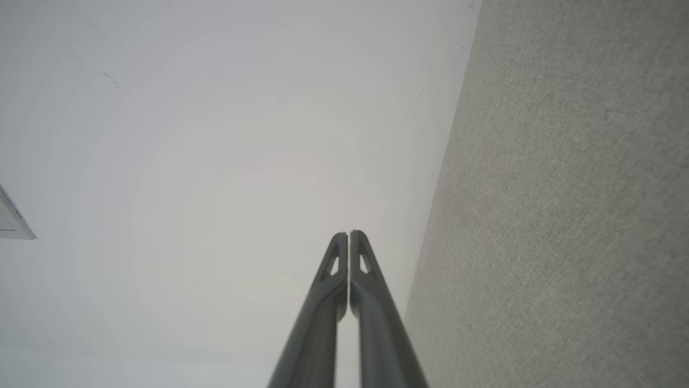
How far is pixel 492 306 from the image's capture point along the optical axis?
21.7cm

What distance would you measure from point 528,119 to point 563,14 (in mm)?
62

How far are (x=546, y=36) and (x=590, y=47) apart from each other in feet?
0.135

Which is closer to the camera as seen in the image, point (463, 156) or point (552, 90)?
point (552, 90)

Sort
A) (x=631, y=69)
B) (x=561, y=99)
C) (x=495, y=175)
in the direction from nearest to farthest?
(x=631, y=69), (x=561, y=99), (x=495, y=175)

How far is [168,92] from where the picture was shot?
405 millimetres

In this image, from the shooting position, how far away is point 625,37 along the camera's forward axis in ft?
0.388

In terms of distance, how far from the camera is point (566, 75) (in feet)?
0.498

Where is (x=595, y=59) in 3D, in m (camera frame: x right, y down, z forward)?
(0.133, -0.082, 0.134)

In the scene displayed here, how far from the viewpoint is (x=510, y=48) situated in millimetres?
205

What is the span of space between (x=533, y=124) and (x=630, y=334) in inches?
5.20

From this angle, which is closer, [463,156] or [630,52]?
[630,52]

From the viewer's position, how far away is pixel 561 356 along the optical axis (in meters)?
0.154

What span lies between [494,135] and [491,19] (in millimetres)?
111

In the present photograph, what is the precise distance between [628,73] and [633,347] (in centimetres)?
12.9

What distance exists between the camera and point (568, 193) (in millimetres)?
151

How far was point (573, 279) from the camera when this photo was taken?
0.147 m

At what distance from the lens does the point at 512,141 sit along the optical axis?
0.199 meters

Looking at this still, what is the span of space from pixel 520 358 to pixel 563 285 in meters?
0.069

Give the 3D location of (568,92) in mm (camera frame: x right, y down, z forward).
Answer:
(131, -71, 151)

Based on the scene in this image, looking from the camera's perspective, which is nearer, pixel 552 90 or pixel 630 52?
pixel 630 52

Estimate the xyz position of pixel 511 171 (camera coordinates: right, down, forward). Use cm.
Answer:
(12.6, -3.2, 19.9)

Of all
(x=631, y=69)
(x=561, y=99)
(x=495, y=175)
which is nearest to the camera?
(x=631, y=69)
